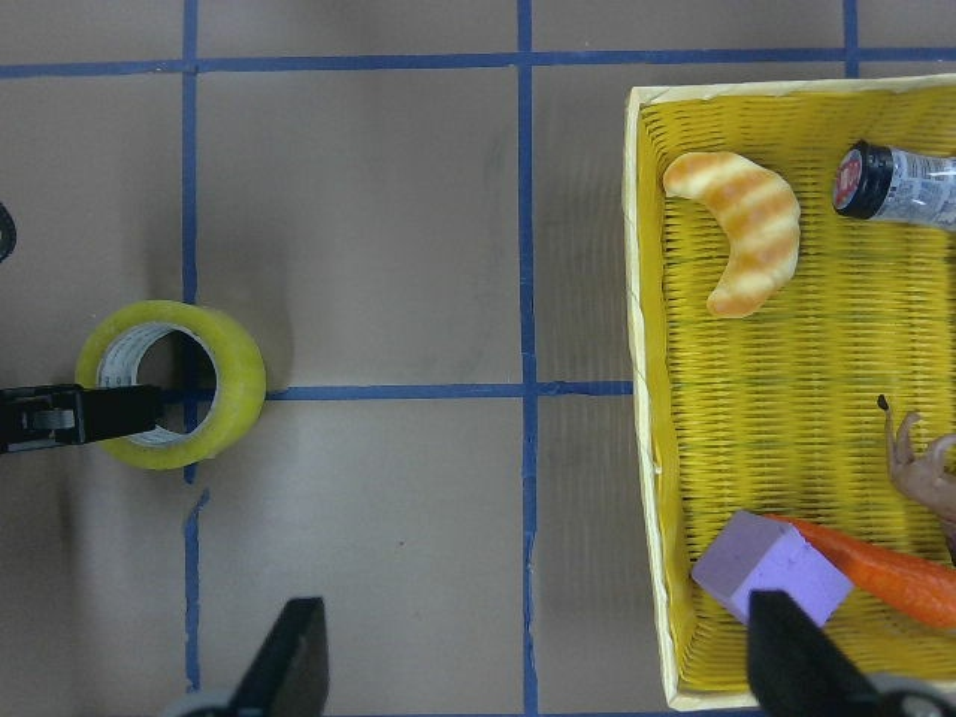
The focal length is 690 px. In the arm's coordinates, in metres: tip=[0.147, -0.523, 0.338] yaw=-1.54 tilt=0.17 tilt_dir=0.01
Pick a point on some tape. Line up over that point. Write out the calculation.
Tape: at (111, 354)
Spot straight below the gripper: (501, 471)
Error right in the image: about -0.255 m
Error up in the image: about 0.086 m
Image right, in the arm's axes = (cos(yaw), sin(yaw)) = (cos(-1.54), sin(-1.54)) = (0.031, -1.000)
Image up, in the arm's axes = (-sin(yaw), cos(yaw)) = (1.000, 0.031)
Move = error right * image right + error up * image up = -0.255 * (0.031, -1.000) + 0.086 * (1.000, 0.031) = (0.078, 0.258) m
Goal = tip + move = (0.147, -0.523) + (0.078, 0.258) = (0.225, -0.265) m
Length of the move = sqrt(0.078^2 + 0.258^2) = 0.270 m
Lined up before the move (within 0.02 m)? 0.270 >= 0.02, so no
